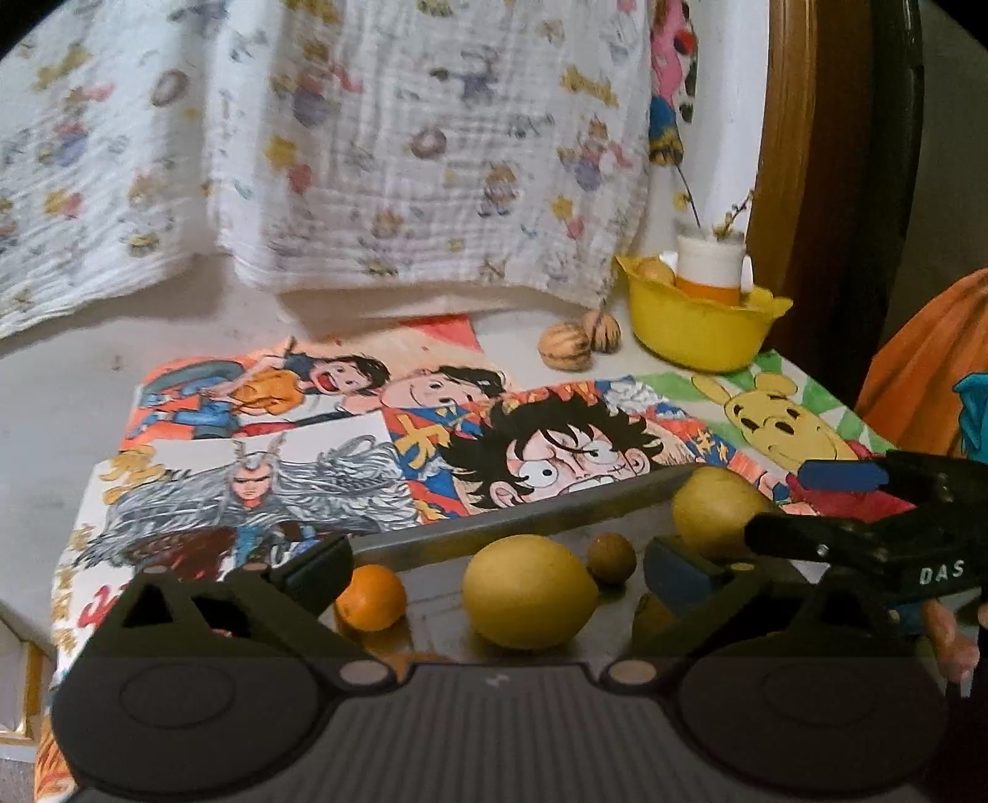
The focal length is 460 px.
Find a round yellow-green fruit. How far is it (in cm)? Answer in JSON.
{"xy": [530, 595], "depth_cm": 19.2}
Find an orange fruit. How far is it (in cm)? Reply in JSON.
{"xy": [372, 603], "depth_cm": 20.3}
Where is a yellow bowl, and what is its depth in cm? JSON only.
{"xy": [704, 335], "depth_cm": 45.6}
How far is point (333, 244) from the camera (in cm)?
37.8
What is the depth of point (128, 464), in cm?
26.6
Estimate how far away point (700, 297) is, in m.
0.469
